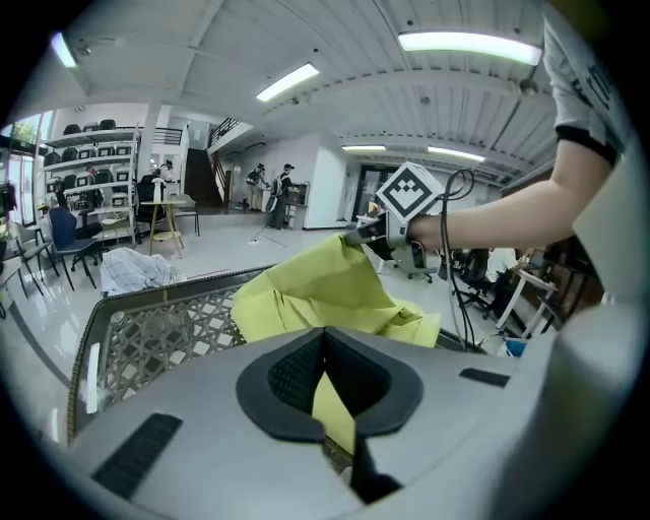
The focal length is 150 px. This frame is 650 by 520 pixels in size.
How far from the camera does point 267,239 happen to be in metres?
2.875

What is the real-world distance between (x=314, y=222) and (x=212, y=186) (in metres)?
4.265

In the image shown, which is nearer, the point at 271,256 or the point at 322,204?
the point at 271,256

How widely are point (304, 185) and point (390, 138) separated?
2495 mm

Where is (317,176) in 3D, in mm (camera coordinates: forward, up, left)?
(3809, 2076, 127)

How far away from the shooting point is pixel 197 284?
296 mm

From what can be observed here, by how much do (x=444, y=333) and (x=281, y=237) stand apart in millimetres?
3166

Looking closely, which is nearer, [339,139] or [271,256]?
[271,256]

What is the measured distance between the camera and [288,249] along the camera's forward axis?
2565 millimetres

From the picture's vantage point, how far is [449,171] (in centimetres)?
325.3

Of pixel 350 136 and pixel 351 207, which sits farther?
pixel 351 207

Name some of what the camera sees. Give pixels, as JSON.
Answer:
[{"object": "cloth", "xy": [310, 289]}]

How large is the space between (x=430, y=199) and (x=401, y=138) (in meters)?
4.134

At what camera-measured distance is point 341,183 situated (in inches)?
182.53

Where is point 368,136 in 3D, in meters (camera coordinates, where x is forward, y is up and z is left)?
(3.271, 3.026, -1.184)

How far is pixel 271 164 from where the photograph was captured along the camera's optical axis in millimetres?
4489

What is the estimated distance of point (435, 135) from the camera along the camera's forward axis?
2.310 metres

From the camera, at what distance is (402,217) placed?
0.625 feet
